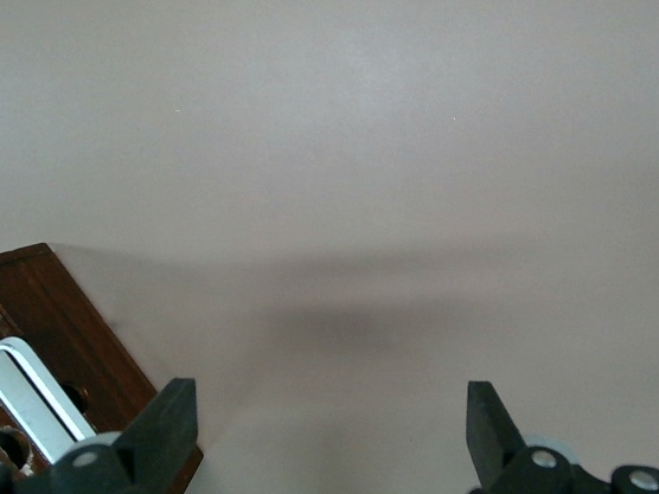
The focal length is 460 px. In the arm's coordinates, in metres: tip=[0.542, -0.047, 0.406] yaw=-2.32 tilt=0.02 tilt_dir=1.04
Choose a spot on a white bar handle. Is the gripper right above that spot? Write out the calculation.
White bar handle: pixel (27, 398)
Spot straight below the gripper: (357, 200)
Offset right in the image ≈ -0.312 m
Offset up in the image ≈ -0.161 m
Image right, in the arm's axes = (cos(yaw), sin(yaw)) = (cos(-2.32), sin(-2.32)) = (-0.681, -0.732)
Image up, in the arm's axes = (-sin(yaw), cos(yaw)) = (0.732, -0.681)
Move = offset right × image right + offset up × image up = -0.312 × (-0.681, -0.732) + (-0.161) × (0.732, -0.681) = (0.095, 0.338) m
Goal = tip + move = (0.542, -0.047) + (0.095, 0.338) = (0.637, 0.291) m
Distance to move = √(0.095² + 0.338²) = 0.351 m
Lined up (within 0.02 m)? 0.351 ≥ 0.02, so no
